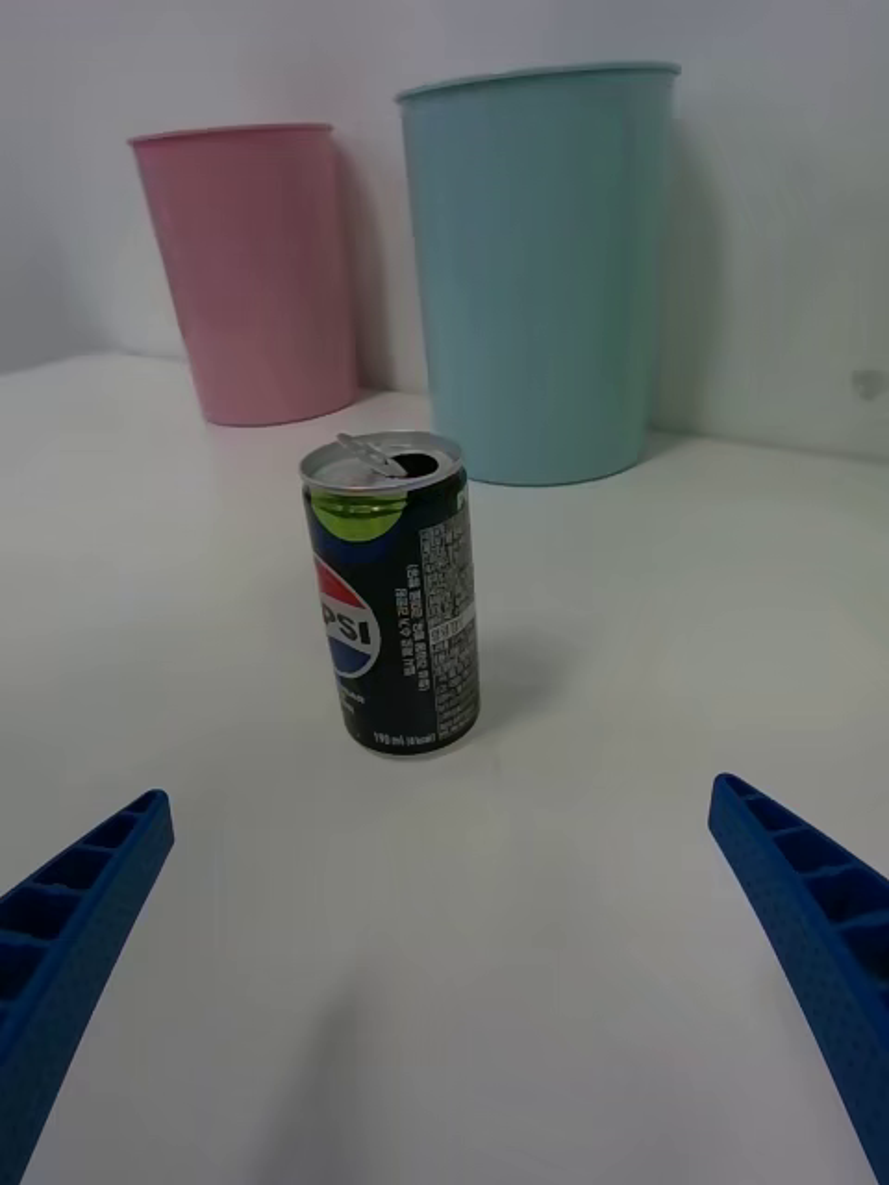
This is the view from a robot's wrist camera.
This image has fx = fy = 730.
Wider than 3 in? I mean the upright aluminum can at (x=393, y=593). No
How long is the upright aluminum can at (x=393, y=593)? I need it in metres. around 0.113 m
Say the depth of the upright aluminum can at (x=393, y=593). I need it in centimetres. Maybe 22.5 cm.
